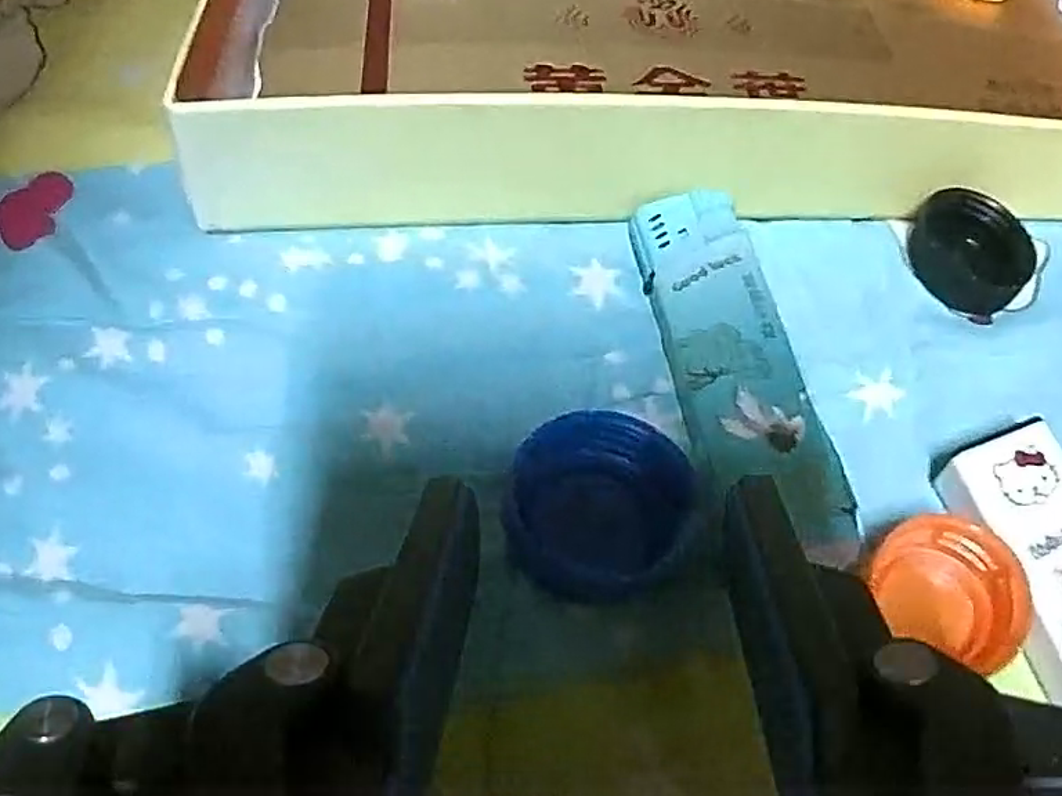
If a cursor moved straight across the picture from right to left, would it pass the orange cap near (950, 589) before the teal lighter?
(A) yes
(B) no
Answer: (A)
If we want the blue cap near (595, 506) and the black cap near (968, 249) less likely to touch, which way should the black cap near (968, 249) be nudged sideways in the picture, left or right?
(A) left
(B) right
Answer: (B)
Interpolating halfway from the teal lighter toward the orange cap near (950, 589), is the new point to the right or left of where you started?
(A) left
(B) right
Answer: (B)
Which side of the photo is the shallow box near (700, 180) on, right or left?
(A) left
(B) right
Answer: (B)
